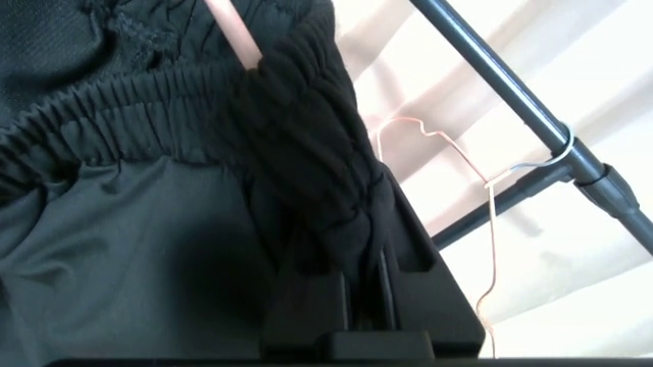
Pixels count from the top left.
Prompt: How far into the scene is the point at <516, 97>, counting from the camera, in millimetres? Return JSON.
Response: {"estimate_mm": 383}

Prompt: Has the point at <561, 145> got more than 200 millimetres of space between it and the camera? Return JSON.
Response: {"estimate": true}

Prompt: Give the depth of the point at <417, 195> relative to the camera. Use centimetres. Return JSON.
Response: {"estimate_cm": 65.2}

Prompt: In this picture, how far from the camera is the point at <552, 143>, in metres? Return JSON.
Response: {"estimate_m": 0.386}

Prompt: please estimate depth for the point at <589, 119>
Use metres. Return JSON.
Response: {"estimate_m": 0.485}

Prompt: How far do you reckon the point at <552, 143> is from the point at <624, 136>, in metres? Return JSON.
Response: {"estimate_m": 0.195}

